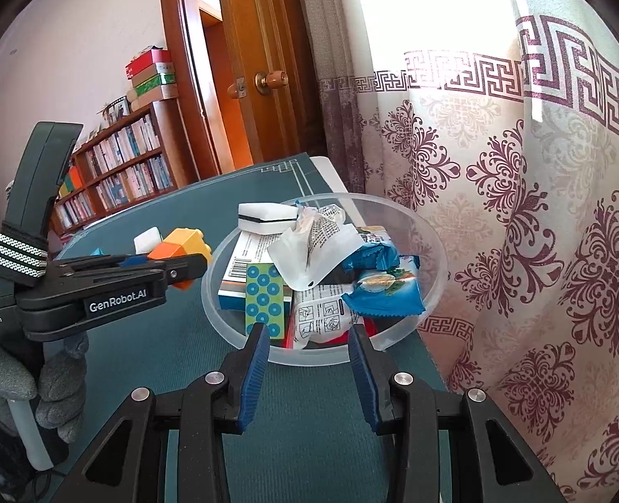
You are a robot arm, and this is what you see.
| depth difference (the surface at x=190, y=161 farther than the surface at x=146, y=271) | 121.5 cm |
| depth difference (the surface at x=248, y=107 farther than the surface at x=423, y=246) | 34.8 cm |
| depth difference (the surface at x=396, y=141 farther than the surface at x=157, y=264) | 37.7 cm |
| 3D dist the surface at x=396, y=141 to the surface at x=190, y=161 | 124.9 cm |
